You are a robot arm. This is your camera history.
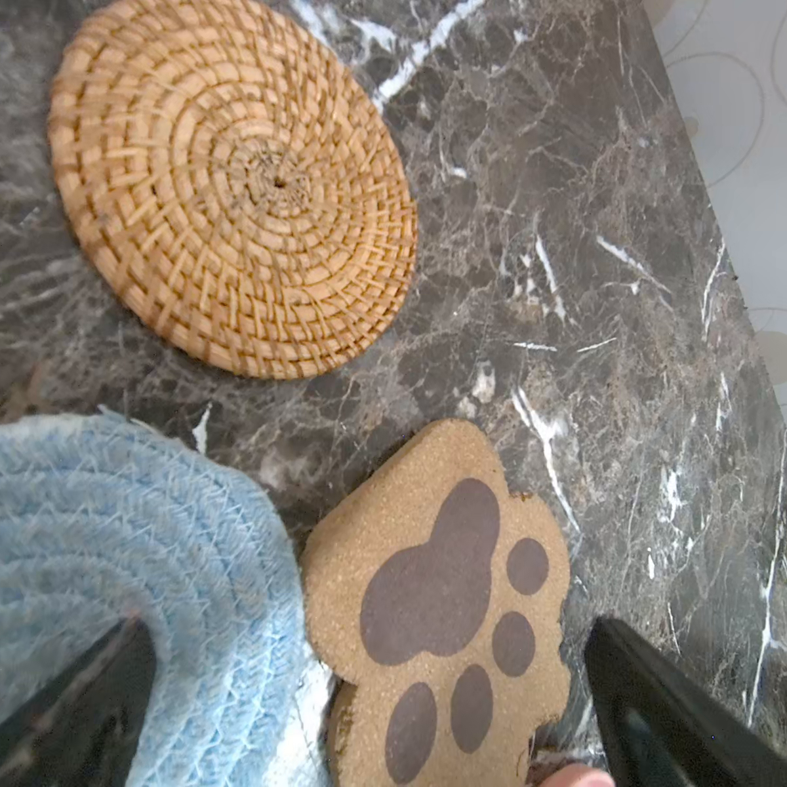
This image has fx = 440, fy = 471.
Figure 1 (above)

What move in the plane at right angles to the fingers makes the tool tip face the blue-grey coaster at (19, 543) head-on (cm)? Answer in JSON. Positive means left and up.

{"left_cm": 7.1, "up_cm": 2.3}

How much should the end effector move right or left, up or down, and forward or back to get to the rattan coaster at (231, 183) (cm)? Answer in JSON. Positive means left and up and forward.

{"left_cm": 3.9, "up_cm": 8.1, "forward_cm": 7.2}

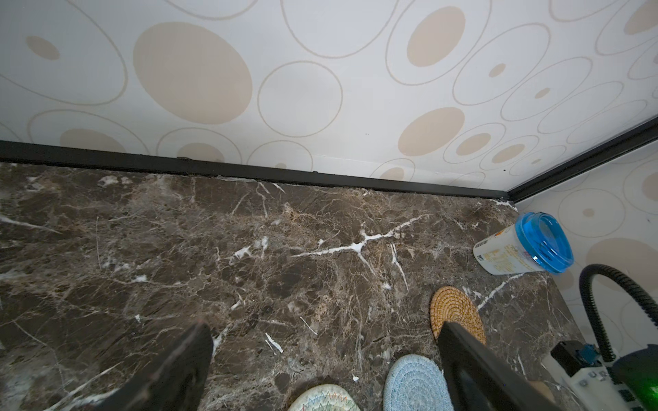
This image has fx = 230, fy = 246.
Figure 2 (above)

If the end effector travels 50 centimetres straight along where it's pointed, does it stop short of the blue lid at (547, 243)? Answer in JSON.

{"answer": false}

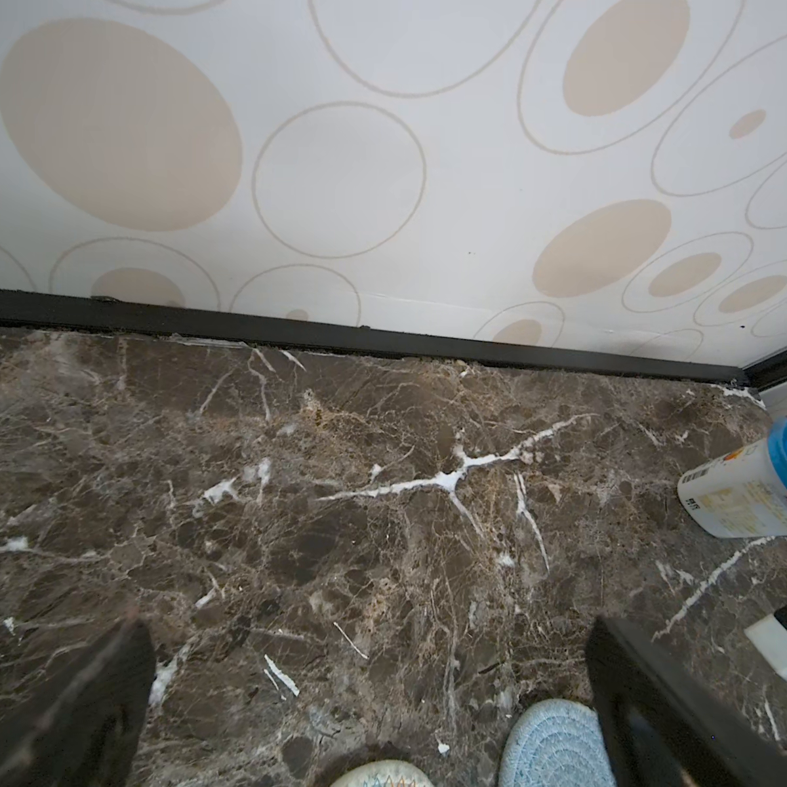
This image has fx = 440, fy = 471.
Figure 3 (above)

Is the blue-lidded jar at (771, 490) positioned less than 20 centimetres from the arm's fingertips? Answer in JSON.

{"answer": false}

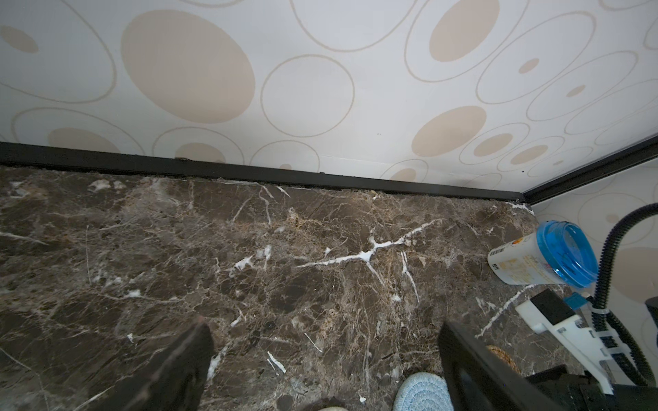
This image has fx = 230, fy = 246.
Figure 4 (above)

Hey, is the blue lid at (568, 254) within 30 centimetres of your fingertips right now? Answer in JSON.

{"answer": false}

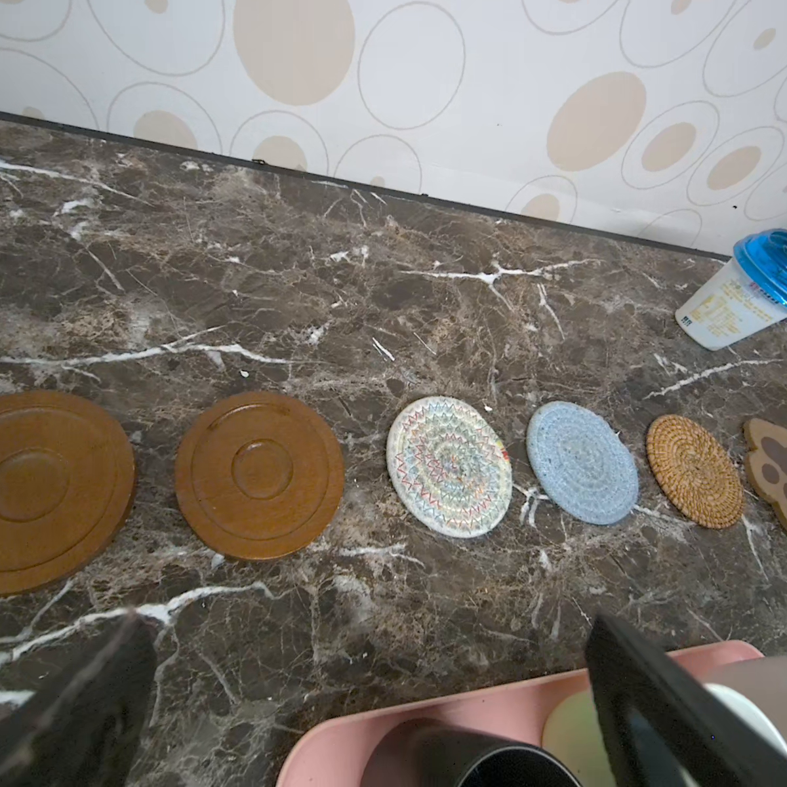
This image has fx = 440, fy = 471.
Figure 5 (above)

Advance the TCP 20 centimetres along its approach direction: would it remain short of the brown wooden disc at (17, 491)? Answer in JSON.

{"answer": false}

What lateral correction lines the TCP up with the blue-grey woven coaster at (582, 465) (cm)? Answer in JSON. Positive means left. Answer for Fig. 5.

{"left_cm": -18.3}

